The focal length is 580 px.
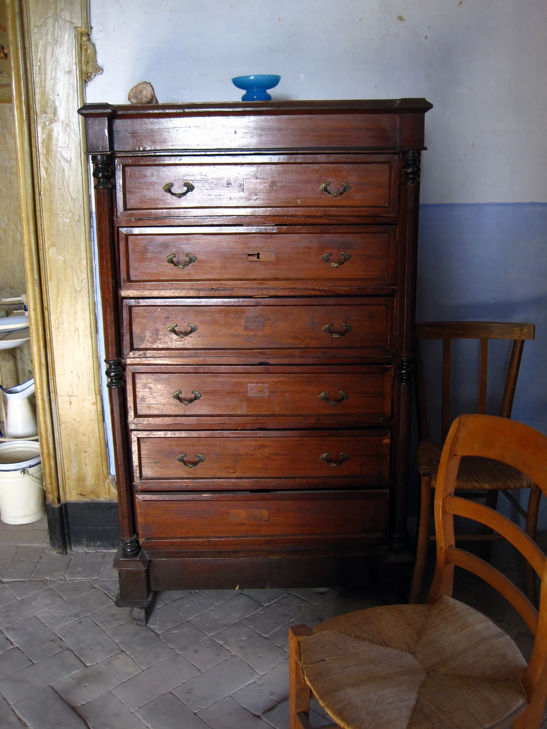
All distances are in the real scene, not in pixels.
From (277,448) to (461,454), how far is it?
877mm

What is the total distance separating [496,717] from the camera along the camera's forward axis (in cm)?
120

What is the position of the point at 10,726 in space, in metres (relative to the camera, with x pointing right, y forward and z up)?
(-0.85, 1.88, -1.17)

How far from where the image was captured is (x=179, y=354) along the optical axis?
7.22 feet

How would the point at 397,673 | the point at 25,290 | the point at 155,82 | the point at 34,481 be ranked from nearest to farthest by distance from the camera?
the point at 397,673 → the point at 155,82 → the point at 34,481 → the point at 25,290

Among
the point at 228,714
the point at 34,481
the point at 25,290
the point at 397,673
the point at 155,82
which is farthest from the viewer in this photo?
the point at 25,290

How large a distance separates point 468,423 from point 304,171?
108 cm

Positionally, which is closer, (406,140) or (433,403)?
(406,140)

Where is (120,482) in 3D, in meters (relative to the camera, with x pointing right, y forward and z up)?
(-0.60, 2.28, -0.46)

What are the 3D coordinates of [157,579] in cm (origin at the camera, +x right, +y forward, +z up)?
(-47, 237, -87)

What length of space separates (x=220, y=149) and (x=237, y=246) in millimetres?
338

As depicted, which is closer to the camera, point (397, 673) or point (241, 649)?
point (397, 673)

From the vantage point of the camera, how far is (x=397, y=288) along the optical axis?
7.01 ft

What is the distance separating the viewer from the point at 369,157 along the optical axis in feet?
6.75

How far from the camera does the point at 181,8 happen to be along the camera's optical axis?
2508 millimetres

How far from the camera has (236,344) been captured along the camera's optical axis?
2195mm

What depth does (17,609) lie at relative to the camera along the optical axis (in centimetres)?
246

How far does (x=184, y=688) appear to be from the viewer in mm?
2033

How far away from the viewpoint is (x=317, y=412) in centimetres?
225

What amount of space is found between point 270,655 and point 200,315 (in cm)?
130

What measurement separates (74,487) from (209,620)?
1012mm

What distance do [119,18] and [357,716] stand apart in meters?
2.71

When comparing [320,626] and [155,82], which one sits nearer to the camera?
[320,626]
